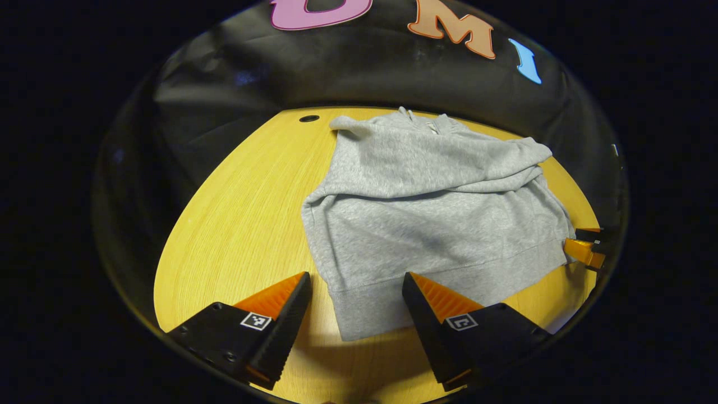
Prompt: What's the depth of the grey garment at pixel column 426, row 224 in this frame (m)?
Response: 0.172 m

Prompt: What's the depth of the wooden table at pixel column 235, row 224 in this frame (m)?
Response: 0.184 m

Prompt: What's the depth of pixel column 368, row 339 in this frame (m)?
Response: 0.104 m

Prompt: What's the depth of pixel column 372, row 180 in this frame (m)?
Response: 0.206 m

